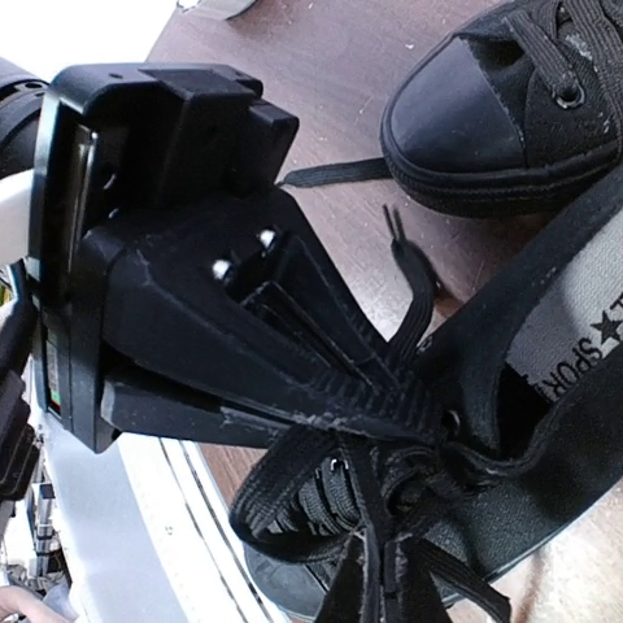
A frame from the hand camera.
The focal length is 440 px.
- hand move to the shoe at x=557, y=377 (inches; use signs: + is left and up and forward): (-2, 1, 2)
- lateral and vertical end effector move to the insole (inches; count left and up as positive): (-3, 2)
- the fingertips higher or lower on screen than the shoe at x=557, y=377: lower
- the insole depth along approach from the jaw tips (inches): 2
